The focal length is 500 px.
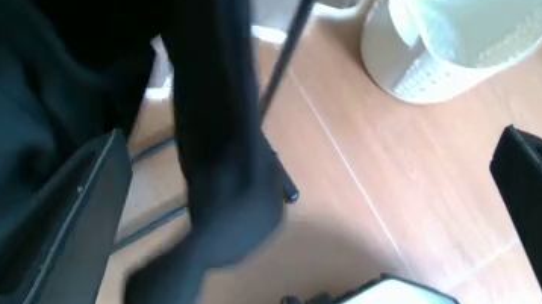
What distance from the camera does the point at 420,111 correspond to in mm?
1373

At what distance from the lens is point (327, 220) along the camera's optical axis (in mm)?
1253

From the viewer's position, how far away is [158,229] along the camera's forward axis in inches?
46.47

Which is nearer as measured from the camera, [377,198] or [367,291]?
[367,291]

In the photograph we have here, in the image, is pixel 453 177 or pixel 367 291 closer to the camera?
pixel 367 291

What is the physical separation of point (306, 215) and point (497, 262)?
53.7 centimetres

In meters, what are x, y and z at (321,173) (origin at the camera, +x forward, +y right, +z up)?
(1.284, 0.134, -0.056)

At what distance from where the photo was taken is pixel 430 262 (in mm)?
1266

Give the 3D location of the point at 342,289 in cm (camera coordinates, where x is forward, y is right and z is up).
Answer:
(121.0, 18.0, -34.4)

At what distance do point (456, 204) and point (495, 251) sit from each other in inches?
6.45

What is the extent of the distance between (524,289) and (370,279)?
1.426 feet

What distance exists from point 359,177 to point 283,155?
0.210m

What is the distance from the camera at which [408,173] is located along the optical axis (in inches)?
51.93

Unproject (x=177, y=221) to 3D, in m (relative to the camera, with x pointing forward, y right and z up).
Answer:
(1.189, -0.224, -0.169)

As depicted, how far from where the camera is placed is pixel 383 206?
128.5 centimetres

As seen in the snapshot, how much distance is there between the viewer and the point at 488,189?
4.382ft

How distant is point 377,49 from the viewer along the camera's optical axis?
1.231 m

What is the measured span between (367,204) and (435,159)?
0.788ft

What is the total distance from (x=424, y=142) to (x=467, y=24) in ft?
1.162

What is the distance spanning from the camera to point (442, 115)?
1.380 meters
